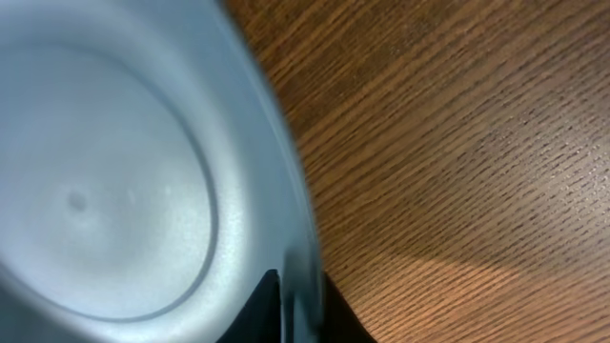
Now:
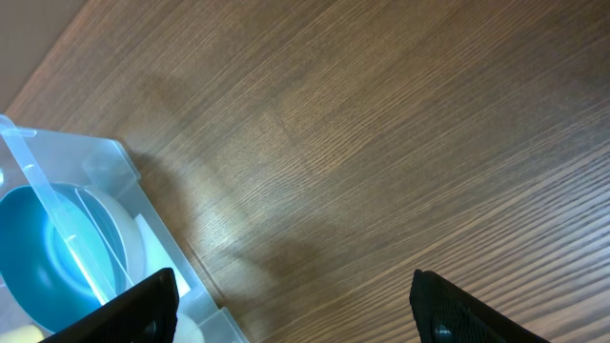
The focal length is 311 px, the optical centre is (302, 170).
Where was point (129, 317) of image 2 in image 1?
on the gripper
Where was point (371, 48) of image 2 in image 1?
[420, 263]
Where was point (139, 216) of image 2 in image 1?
out of view
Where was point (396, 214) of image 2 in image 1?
out of view
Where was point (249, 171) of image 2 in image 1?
out of view
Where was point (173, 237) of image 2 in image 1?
out of view
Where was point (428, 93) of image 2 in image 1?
out of view
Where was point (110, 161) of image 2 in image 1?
out of view
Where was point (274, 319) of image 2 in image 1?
out of view
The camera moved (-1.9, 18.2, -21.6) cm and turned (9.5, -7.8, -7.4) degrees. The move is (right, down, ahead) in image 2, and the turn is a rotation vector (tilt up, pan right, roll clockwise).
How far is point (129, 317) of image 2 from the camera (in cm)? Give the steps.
Match in image 1: it moves with the camera, so can't triangulate
Depth ≈ 7.0 cm
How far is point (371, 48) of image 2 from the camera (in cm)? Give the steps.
Match in image 1: (420, 263)
Lens distortion: small
Corrected for the turn = (420, 263) rotated by (-9.5, 7.8, 7.4) degrees = (464, 351)
Parallax in y = 351 − 48 = 303 px
Pixels from centre = 351 − 170 = 181 px
Depth = (focal length × move down − pixels from centre × move ahead) ÷ parallax = (311 × 18.2 − 181 × (-21.6)) ÷ 303 = (5660.2 − (-3909.6)) ÷ 303 = 9569.8 ÷ 303 = 31.6 cm
